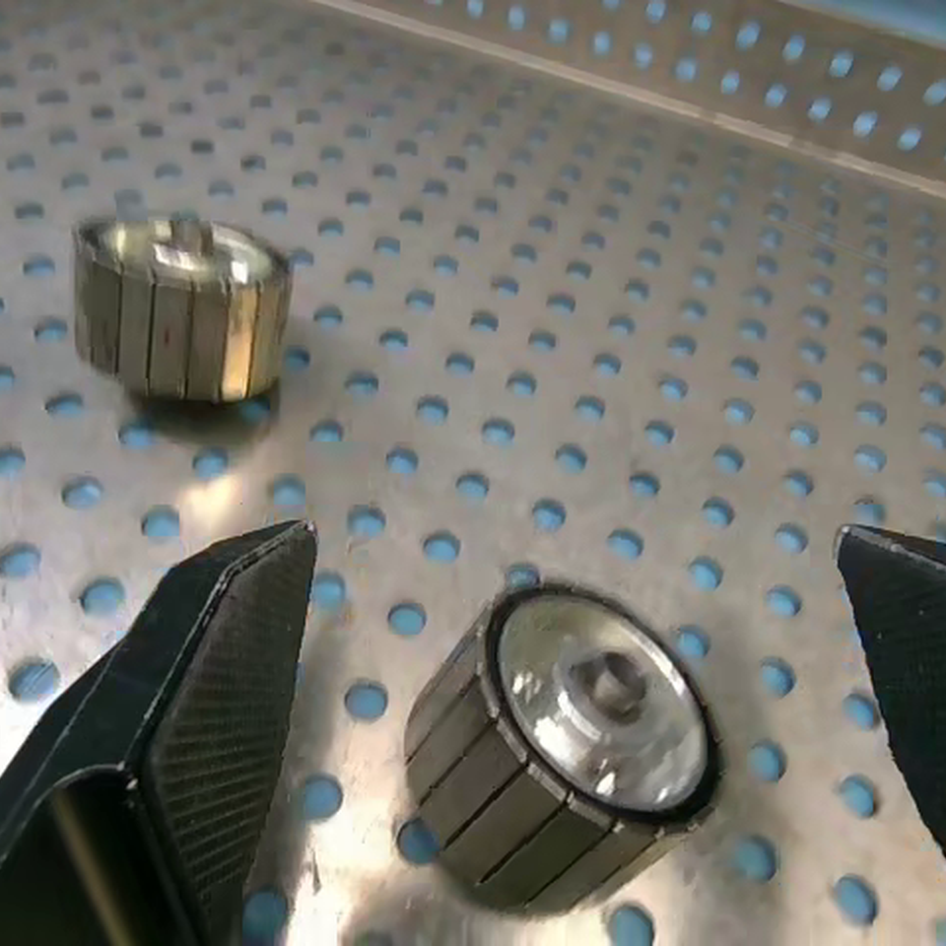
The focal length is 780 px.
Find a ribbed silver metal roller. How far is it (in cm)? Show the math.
Location: (182, 300)
Edge pixels: (77, 310), (286, 310)
Apparent size = 286 − 77 = 209 px
Physical size ≈ 3.5 cm
Depth = focal length × physical size ÷ apparent size = 780 × 3.5 ÷ 209 = 13.1 cm
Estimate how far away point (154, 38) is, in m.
0.255
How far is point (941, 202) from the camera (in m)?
0.268
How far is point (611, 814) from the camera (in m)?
0.089
